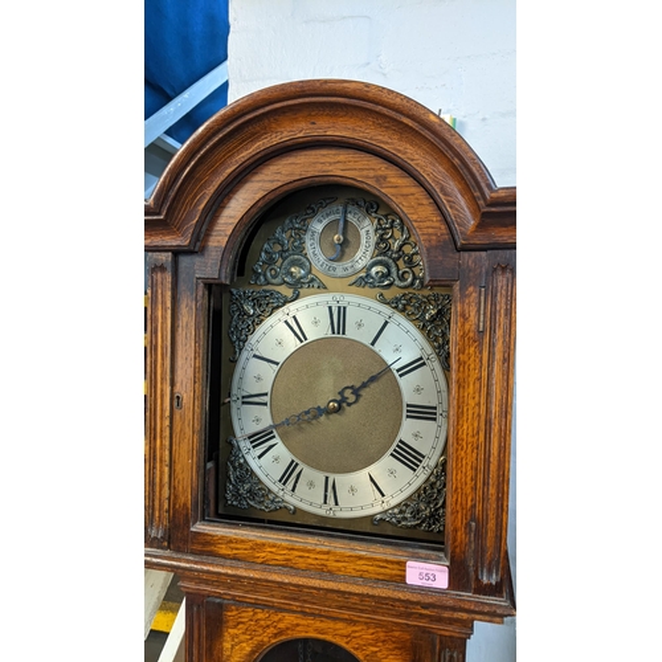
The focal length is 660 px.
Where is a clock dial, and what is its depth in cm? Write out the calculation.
Location: (339, 405)
Edges: (286, 305), (392, 506)
Span in the image = √((392 − 286)² + (506 − 305)²) = 227 px
Physical span ≈ 25.9 cm
Depth = focal length × physical span / span in the image = 660 × 25.9 / 227 = 75.3 cm
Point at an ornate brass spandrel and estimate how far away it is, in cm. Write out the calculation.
Location: (289, 253)
Edges: (273, 285), (325, 197)
Span in the image = √((325 − 273)² + (285 − 197)²) = 102 px
Physical span ≈ 11.9 cm
Depth = focal length × physical span / span in the image = 660 × 11.9 / 102 = 77.0 cm
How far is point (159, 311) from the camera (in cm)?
75.9
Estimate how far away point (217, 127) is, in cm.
72.4
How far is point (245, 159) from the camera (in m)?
0.733
